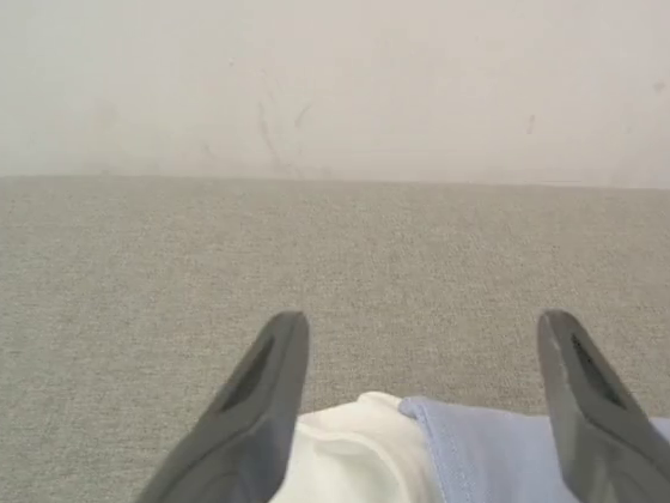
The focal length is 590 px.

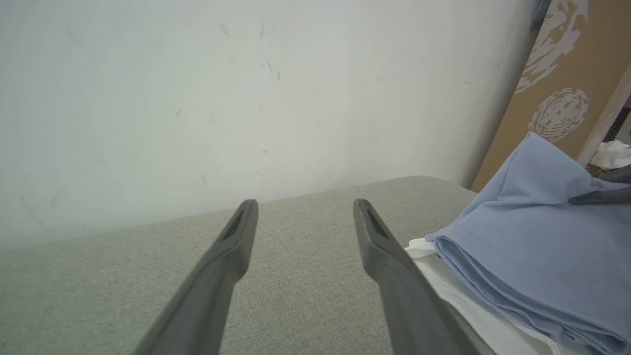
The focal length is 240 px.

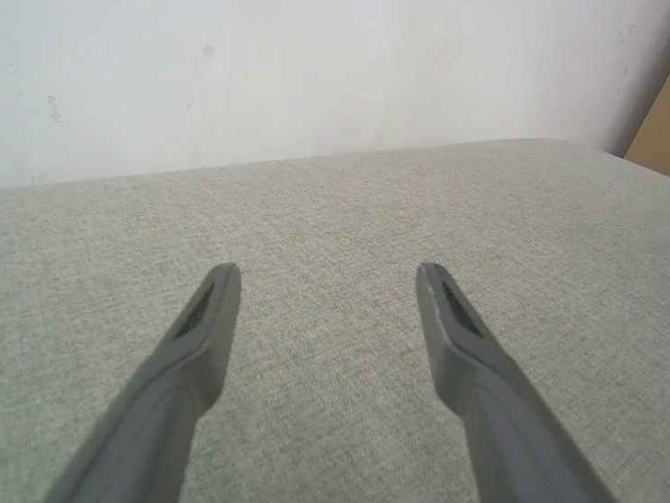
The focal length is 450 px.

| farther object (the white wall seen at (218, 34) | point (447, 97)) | point (447, 97) |
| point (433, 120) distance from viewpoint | 59.0 cm |
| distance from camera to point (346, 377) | 14.4 cm |
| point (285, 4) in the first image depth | 52.2 cm |
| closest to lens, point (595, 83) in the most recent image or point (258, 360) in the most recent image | point (258, 360) in the most recent image |
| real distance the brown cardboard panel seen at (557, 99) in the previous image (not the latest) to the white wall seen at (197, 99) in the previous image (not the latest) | 103.3 cm |
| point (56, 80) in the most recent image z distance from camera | 32.9 cm |
